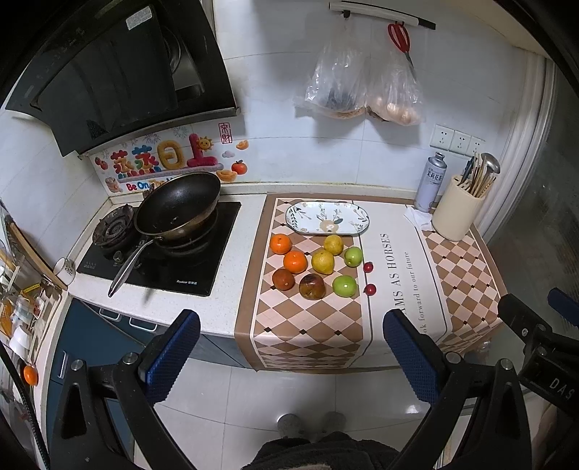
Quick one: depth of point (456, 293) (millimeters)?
530 mm
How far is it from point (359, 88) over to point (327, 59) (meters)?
0.130 m
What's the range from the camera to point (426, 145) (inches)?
25.4 in
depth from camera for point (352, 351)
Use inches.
20.5 in
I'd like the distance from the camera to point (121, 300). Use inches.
21.8 in
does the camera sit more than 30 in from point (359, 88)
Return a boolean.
false
